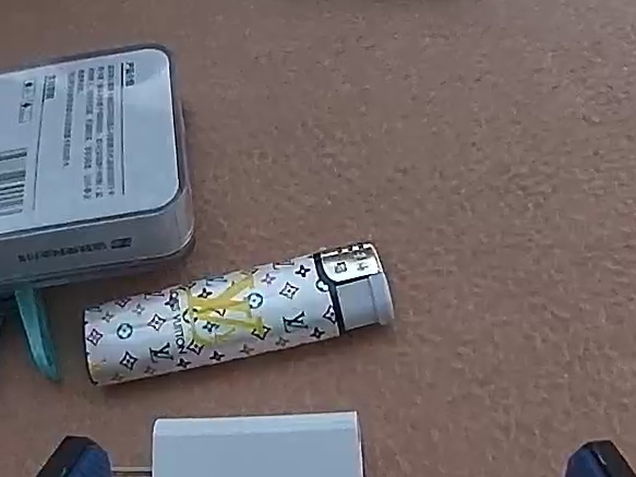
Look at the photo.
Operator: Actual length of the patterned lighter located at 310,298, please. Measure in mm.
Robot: Around 82 millimetres, longest side.
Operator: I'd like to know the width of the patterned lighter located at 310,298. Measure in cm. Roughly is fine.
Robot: 2 centimetres wide.
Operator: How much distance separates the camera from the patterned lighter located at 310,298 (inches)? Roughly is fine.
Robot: 7 inches.
